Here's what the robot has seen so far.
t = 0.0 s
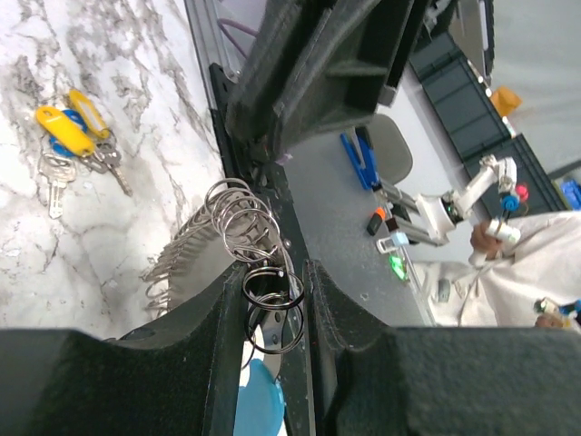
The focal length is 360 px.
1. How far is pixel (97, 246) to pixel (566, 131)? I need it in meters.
About 2.580 m, straight-line.
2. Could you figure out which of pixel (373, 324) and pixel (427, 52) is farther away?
Farther: pixel (427, 52)
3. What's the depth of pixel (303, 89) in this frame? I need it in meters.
Roughly 0.114 m.
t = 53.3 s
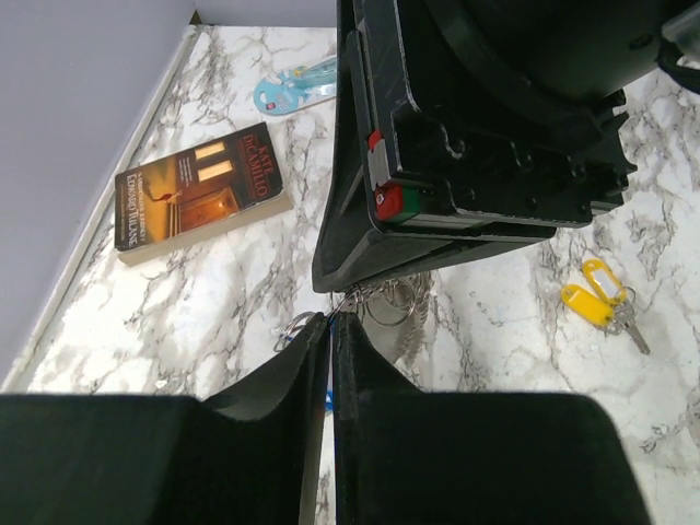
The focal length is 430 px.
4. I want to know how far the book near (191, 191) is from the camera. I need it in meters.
0.490 m from the camera.
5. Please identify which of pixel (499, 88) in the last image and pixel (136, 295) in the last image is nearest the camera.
Looks like pixel (499, 88) in the last image.
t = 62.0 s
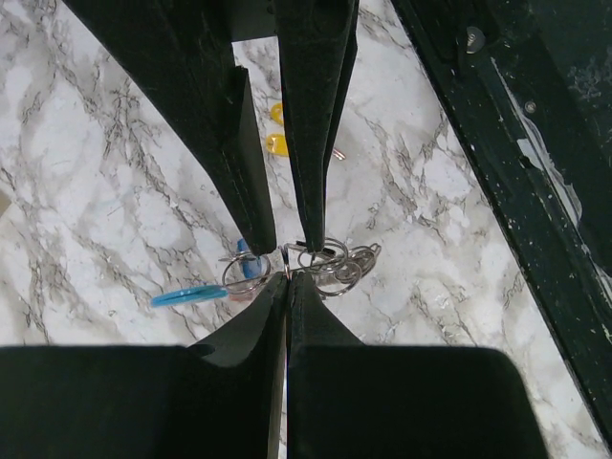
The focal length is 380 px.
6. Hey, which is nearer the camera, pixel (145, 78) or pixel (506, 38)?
The nearer one is pixel (145, 78).
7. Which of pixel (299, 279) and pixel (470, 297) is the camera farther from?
The more distant is pixel (470, 297).
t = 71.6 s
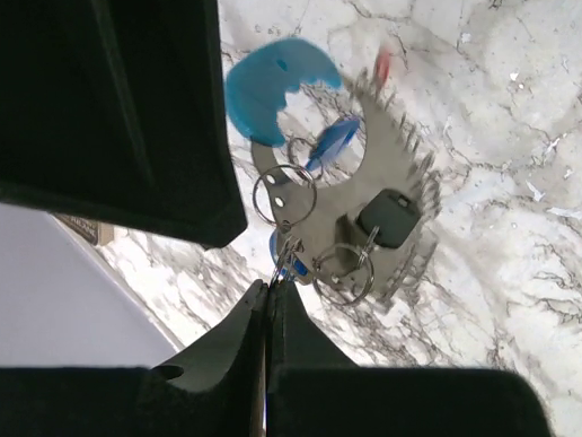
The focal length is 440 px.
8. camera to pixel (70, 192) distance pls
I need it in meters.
Somewhere near 0.086 m.
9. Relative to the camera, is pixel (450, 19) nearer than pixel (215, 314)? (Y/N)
Y
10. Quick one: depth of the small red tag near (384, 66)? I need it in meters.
I'd estimate 0.349 m.
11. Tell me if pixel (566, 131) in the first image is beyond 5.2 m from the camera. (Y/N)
N
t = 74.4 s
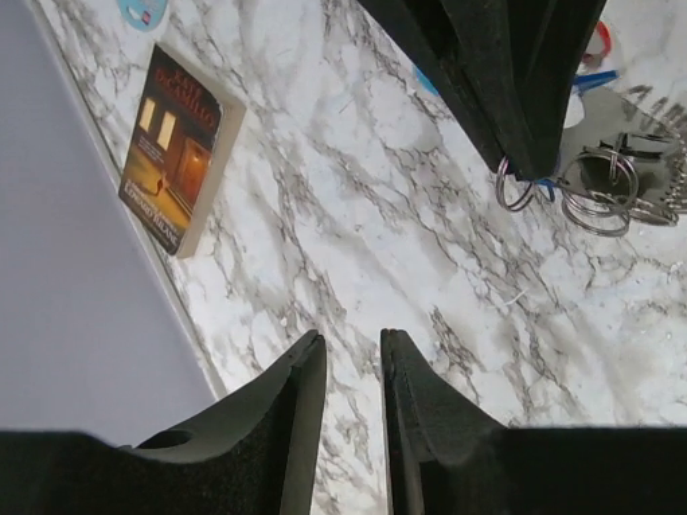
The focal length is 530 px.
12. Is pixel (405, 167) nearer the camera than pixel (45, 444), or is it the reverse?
Pixel (45, 444), it seems.
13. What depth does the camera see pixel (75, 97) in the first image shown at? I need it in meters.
0.302 m or so.
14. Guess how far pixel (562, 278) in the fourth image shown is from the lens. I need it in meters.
About 0.365 m from the camera.
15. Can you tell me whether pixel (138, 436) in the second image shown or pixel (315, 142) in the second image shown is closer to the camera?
Pixel (138, 436) in the second image shown, by the look of it.
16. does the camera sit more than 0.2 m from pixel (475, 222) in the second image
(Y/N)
N
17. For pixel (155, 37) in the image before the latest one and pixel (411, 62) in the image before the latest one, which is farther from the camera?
pixel (411, 62) in the image before the latest one
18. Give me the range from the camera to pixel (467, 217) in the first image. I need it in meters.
Roughly 1.063 m from the viewpoint.
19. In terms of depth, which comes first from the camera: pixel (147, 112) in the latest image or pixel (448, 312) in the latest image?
Pixel (448, 312) in the latest image, by the look of it.
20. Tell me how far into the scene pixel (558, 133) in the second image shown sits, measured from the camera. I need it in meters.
0.099 m from the camera.
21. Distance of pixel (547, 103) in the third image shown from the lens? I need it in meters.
I'd say 0.399 m.
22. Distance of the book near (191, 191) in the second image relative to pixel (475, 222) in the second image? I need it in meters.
That's roughly 0.454 m.
